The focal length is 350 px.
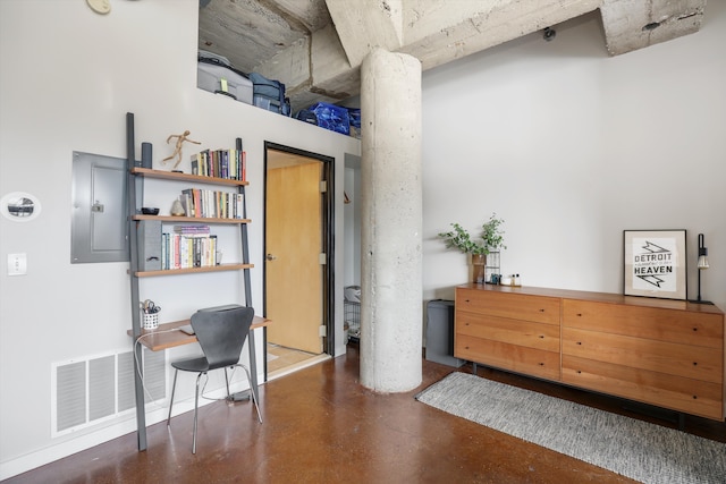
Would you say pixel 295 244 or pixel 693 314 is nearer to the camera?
pixel 693 314

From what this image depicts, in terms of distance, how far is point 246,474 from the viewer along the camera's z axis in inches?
76.3

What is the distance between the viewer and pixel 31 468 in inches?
78.1

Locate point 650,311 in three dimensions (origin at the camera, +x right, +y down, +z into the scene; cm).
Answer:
(200, 48, 239)

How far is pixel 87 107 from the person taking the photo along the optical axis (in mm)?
2199

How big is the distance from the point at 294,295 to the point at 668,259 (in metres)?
3.53

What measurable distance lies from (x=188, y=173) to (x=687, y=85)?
382 centimetres

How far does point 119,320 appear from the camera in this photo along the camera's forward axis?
2.34m

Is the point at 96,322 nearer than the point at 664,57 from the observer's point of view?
Yes

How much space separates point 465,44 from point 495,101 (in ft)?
3.14

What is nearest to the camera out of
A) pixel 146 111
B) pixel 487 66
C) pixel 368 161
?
pixel 146 111

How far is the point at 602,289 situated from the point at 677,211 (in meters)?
0.81

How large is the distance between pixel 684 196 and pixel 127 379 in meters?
4.28

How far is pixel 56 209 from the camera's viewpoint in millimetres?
2084

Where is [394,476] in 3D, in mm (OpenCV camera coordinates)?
(175, 1314, 1931)

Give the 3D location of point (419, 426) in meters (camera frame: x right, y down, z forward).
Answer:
(0.40, 1.31, 2.44)

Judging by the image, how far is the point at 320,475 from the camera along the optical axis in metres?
1.94

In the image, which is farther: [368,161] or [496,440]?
[368,161]

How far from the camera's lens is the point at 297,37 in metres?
3.77

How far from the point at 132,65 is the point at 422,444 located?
3212 millimetres

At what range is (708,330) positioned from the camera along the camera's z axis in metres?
2.21

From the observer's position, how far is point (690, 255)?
8.61 ft

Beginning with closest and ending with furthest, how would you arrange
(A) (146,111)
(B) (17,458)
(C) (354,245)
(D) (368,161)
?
1. (B) (17,458)
2. (A) (146,111)
3. (D) (368,161)
4. (C) (354,245)
